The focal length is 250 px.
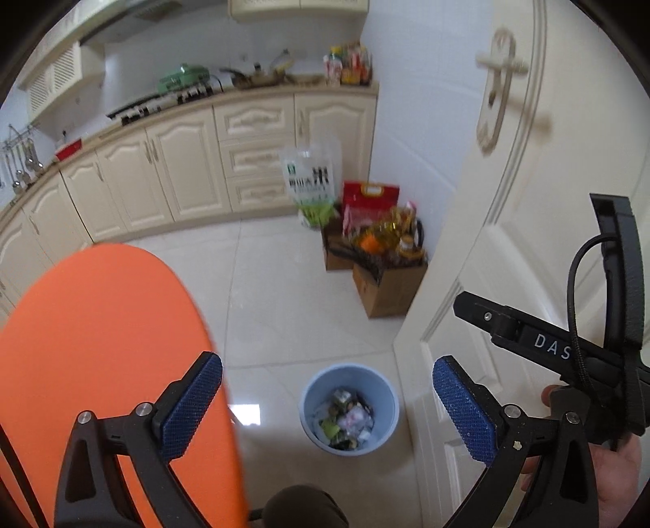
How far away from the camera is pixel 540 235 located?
10.90 inches

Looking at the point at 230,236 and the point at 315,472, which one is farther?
the point at 230,236

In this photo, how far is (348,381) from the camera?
2.584 ft

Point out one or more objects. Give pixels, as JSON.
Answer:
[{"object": "orange table", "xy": [102, 345]}]

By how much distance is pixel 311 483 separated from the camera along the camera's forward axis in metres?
0.673

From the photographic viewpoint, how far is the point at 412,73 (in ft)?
2.339

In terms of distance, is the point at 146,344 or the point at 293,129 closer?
the point at 146,344

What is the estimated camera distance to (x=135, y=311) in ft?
0.812

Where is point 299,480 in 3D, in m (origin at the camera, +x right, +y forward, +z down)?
(-0.097, 0.679, 0.639)

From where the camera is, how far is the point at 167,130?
1026 mm

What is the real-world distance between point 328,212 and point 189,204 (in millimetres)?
849

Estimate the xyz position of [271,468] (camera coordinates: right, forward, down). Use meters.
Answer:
(-0.190, 0.703, 0.612)

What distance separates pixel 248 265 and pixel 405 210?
0.824m

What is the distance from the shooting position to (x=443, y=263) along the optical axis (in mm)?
580

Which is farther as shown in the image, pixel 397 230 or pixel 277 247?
pixel 277 247

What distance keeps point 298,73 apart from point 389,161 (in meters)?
0.874

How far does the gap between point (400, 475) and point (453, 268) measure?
694 mm

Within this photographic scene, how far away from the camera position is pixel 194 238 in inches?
58.01
